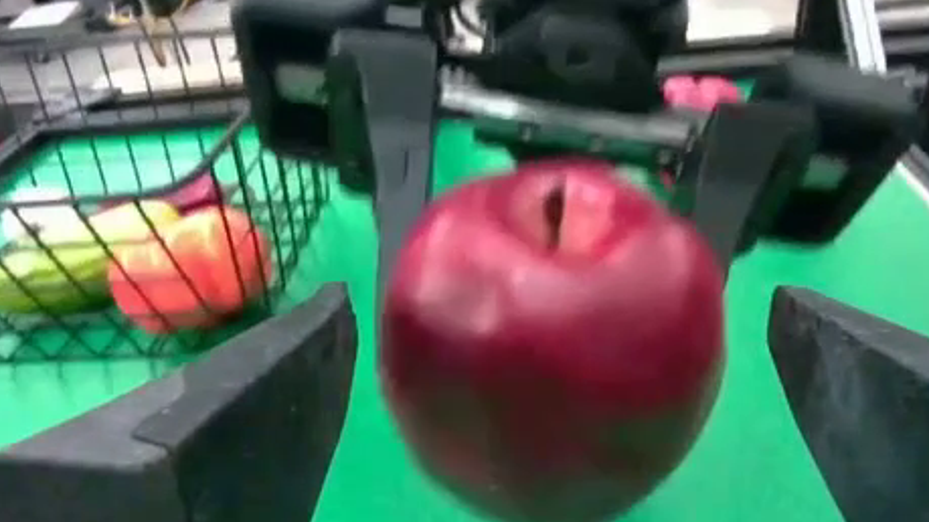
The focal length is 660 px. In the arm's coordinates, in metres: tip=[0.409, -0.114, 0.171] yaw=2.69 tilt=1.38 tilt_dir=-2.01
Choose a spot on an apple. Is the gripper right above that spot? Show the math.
Apple: at (551, 342)
Spot straight below the gripper: (568, 312)
Offset right in the image ~ -0.003 m
Offset up in the image ~ -0.010 m
Image right, in the arm's axes = (cos(yaw), sin(yaw)) = (cos(2.69), sin(2.69)) = (-0.900, 0.436)
Image up, in the arm's axes = (-sin(yaw), cos(yaw)) = (-0.436, -0.900)
Move = offset right * image right + offset up * image up = -0.003 * (-0.900, 0.436) + (-0.010) * (-0.436, -0.900) = (0.007, 0.008) m
Goal = tip + move = (0.409, -0.114) + (0.007, 0.008) = (0.416, -0.106) m
Distance to move = sqrt(0.007**2 + 0.008**2) = 0.011 m
Lined up (within 0.02 m)? 0.011 < 0.02, so yes
